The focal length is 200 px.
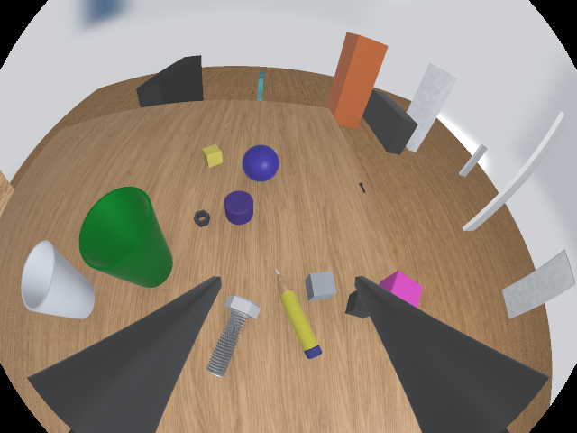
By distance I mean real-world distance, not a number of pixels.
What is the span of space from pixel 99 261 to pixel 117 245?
46 millimetres

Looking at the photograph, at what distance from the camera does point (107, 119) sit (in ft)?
1.283

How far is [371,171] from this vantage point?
1.738 m

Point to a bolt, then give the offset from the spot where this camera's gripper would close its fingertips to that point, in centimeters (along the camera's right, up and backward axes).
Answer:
[231, 333], offset (-5.5, -7.0, -4.6)

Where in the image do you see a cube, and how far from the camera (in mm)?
(356, 306), 195 mm

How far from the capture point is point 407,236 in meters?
1.358

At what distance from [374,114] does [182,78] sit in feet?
7.168

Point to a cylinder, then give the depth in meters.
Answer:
(239, 207), 0.243 meters

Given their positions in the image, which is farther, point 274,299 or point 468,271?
point 468,271

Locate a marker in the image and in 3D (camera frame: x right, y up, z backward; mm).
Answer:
(297, 318), at (10, -105, -187)

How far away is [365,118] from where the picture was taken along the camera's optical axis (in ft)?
7.881

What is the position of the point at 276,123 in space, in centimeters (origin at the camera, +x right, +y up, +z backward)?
(-2.8, 21.3, -42.6)

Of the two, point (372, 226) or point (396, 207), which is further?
point (396, 207)

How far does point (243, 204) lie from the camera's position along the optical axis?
0.248 metres

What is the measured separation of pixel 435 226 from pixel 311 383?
1846mm

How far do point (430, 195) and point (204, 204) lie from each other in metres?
2.172

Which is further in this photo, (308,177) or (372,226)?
(308,177)

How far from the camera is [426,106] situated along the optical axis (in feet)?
5.700

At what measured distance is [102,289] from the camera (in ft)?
0.557

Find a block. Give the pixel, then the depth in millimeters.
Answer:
[320, 286], 202 millimeters

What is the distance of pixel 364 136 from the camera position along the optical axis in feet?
6.990

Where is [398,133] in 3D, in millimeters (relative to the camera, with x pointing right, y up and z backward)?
(1177, 889, -1796)

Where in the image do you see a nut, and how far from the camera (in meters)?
[199, 216], 0.254 meters
